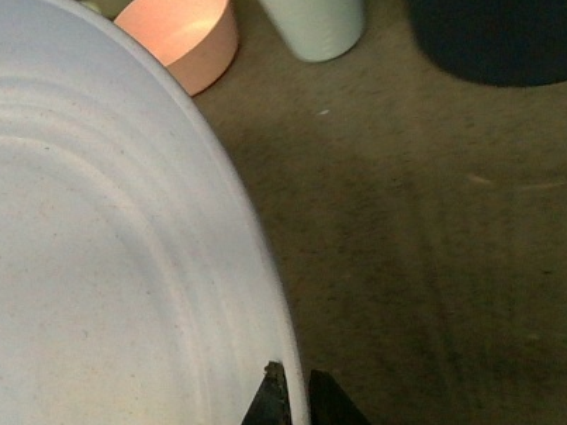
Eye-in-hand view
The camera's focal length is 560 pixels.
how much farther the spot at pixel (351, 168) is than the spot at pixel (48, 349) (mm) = 239
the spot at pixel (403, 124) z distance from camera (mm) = 373
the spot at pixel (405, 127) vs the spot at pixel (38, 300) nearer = spot at pixel (38, 300)
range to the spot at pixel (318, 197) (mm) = 363
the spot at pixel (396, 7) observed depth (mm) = 441
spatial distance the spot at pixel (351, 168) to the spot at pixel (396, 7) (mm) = 150
